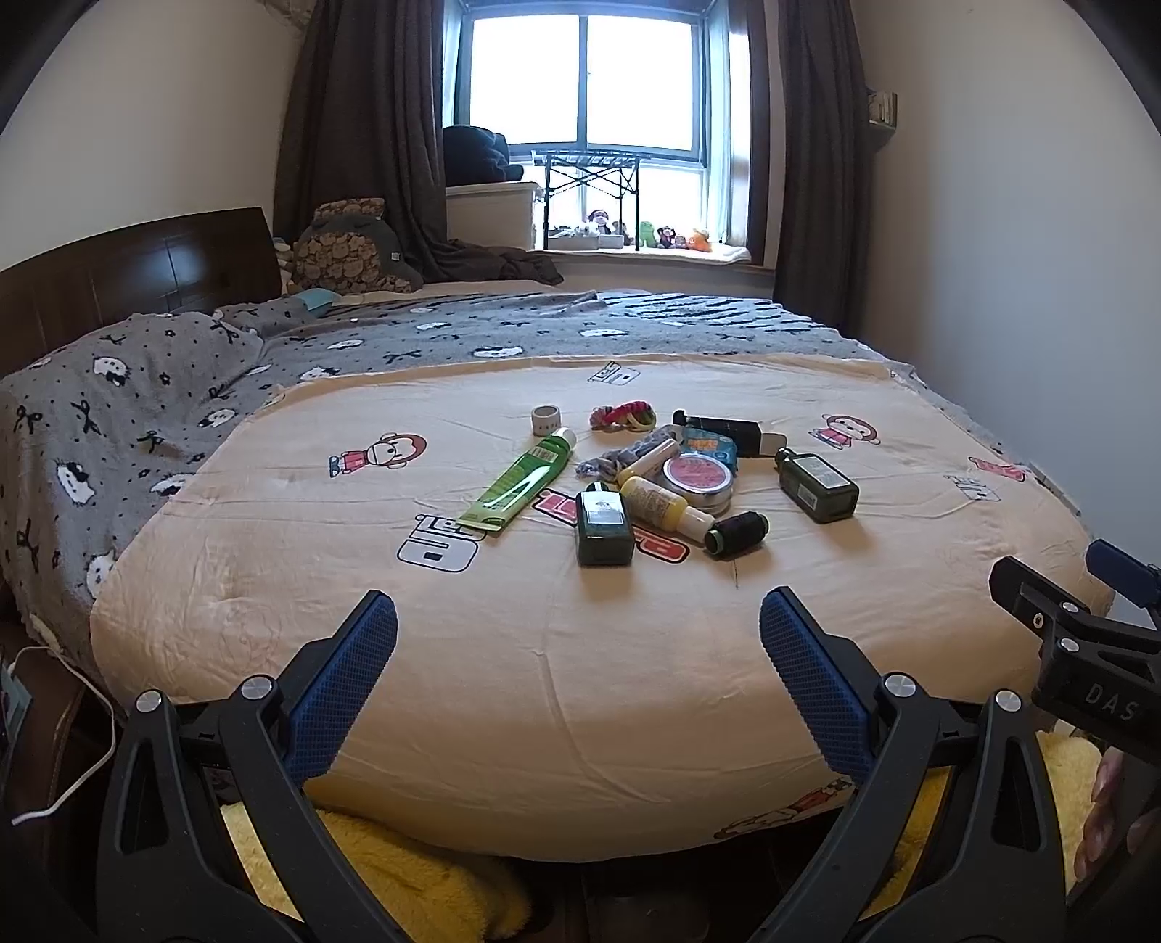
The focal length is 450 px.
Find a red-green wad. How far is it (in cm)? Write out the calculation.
Pixel: (623, 417)
Opposite edges: (590, 416), (655, 416)
Size in the image = 655 - 590 = 65 px
Physical size ≈ 7.7 cm
Distance = focal length × physical size / size in the image = 450 × 7.7 / 65 = 53.3 cm
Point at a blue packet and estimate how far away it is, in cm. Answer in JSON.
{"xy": [710, 441], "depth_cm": 44.6}
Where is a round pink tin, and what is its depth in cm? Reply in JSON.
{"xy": [698, 478], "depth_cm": 38.6}
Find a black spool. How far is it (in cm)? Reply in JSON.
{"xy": [735, 533], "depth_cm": 32.7}
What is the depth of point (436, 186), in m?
1.45
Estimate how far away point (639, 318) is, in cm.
101.4
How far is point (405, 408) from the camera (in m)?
0.60
